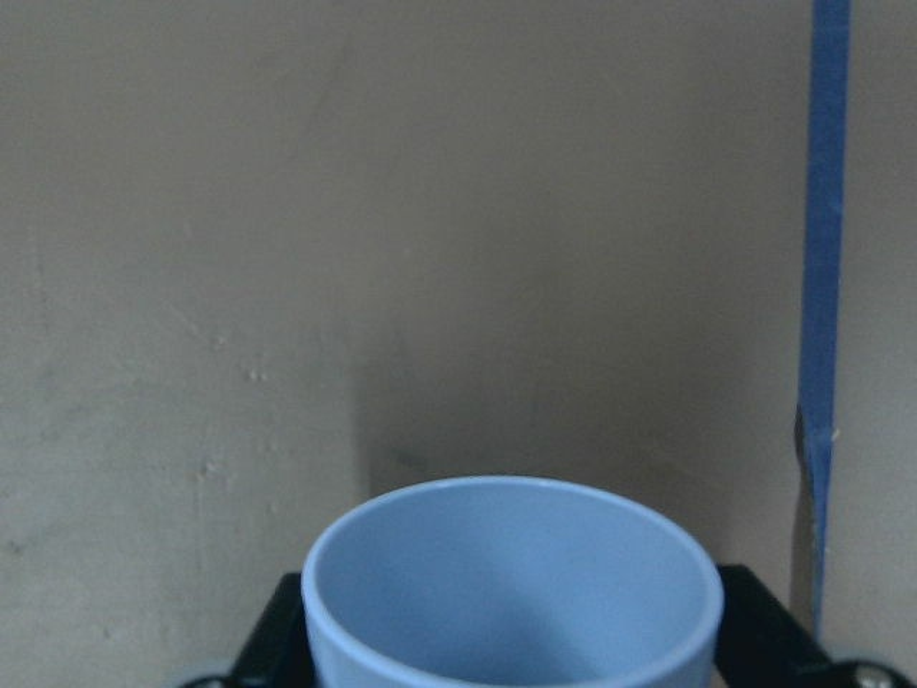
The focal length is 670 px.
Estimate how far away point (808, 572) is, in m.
0.181
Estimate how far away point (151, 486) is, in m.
0.162
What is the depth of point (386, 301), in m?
0.163
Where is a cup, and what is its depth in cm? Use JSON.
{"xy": [489, 579], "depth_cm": 15.7}
